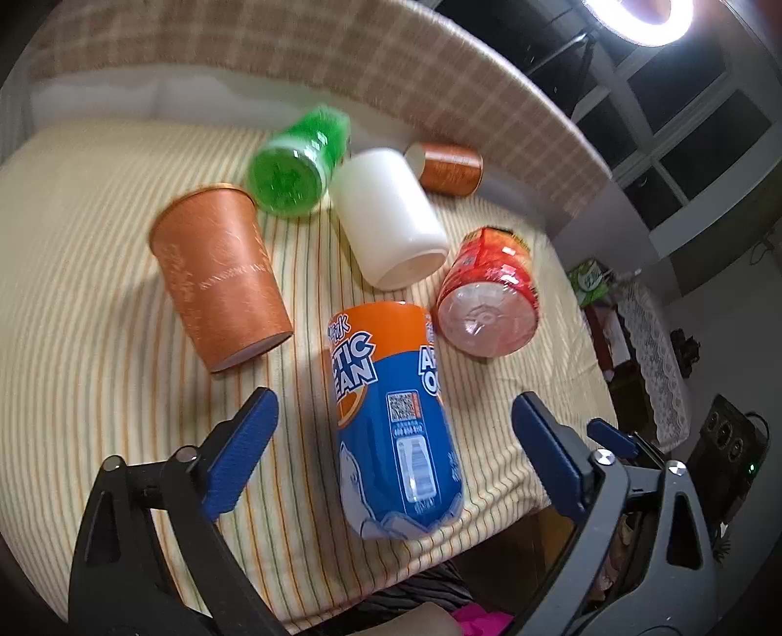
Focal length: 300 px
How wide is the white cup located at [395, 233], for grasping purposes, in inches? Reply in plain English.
The breadth of the white cup located at [395, 233] is about 2.7 in.
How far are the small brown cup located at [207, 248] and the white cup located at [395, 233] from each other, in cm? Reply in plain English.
The vector from the small brown cup located at [207, 248] to the white cup located at [395, 233] has a length of 12.2 cm.
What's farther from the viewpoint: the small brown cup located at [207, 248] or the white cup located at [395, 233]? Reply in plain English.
Of the two, the small brown cup located at [207, 248] and the white cup located at [395, 233], the farther is the white cup.
